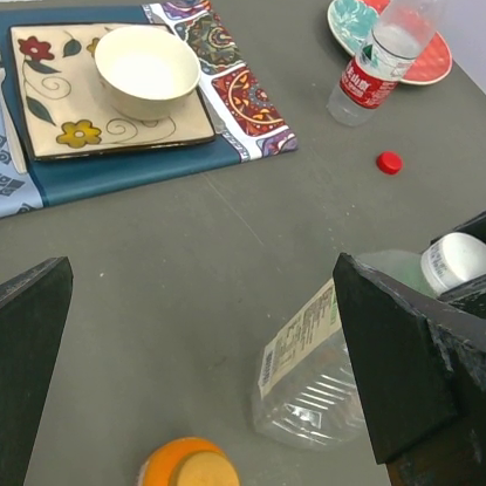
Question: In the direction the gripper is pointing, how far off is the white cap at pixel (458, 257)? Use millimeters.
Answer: 55

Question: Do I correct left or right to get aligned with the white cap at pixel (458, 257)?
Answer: right

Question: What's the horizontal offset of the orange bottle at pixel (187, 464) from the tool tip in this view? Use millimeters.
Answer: left by 7

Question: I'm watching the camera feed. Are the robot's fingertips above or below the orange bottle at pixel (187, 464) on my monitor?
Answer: above

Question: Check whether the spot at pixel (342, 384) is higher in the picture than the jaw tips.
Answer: no

